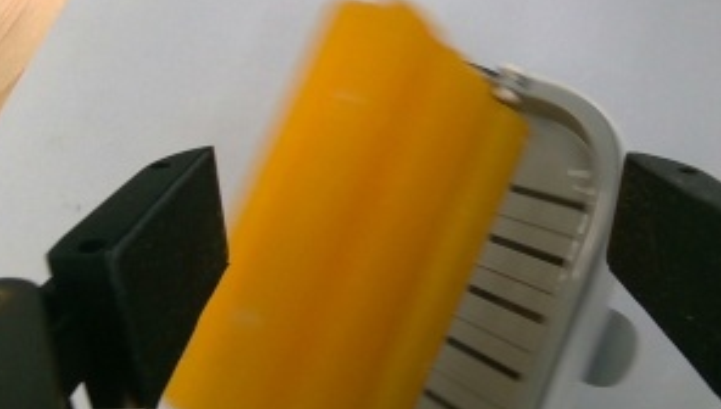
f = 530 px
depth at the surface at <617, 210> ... 10 centimetres
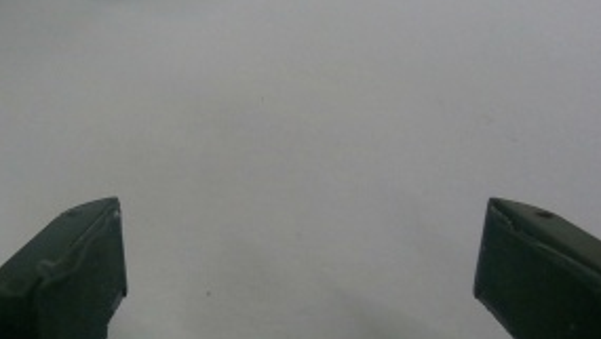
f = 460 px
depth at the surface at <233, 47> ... 19 centimetres
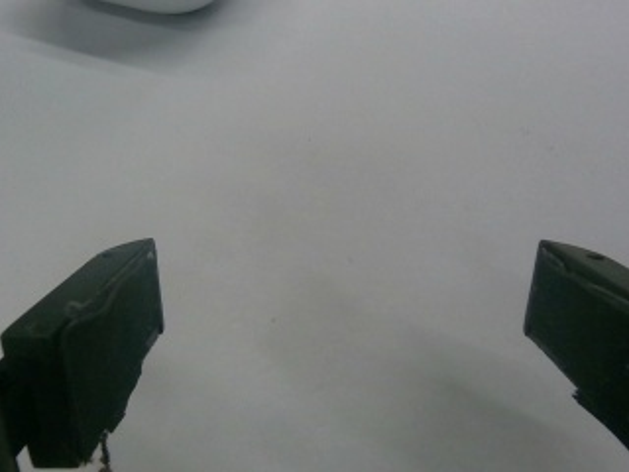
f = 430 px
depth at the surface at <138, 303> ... 8 centimetres
